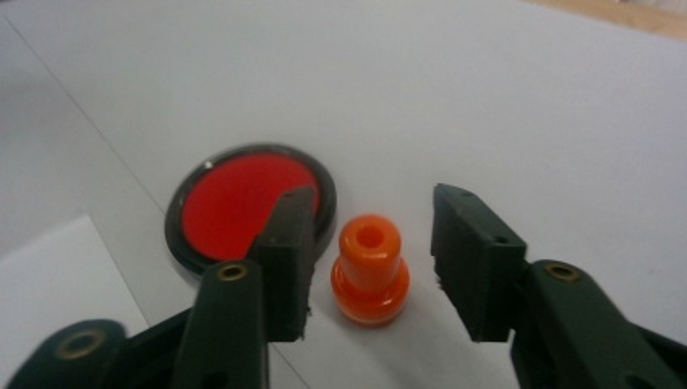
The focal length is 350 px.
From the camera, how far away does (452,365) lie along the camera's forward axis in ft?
0.36

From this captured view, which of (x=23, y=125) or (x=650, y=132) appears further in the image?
(x=23, y=125)

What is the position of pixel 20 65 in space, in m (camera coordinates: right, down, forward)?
(-0.228, -0.090, 0.247)

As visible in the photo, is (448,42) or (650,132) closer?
(650,132)

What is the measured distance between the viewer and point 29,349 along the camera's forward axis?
0.12m

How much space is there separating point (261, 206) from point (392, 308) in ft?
0.21

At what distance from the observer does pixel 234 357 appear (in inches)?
1.91

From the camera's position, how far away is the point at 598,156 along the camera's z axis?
6.35 inches

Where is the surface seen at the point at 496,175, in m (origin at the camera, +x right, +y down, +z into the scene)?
(0.069, -0.008, 0.157)

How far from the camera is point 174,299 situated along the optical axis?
12.9 cm

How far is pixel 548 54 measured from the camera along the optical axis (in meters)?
0.22

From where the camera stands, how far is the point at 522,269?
70mm

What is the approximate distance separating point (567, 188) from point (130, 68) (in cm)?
27.0

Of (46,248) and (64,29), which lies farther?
(64,29)

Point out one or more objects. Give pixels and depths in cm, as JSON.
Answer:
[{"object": "upright orange plastic stamp", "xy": [370, 271], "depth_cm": 10.0}]

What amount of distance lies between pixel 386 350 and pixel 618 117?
16.8 centimetres

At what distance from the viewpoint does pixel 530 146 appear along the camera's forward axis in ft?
0.55

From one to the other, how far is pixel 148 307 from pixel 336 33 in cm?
21.1
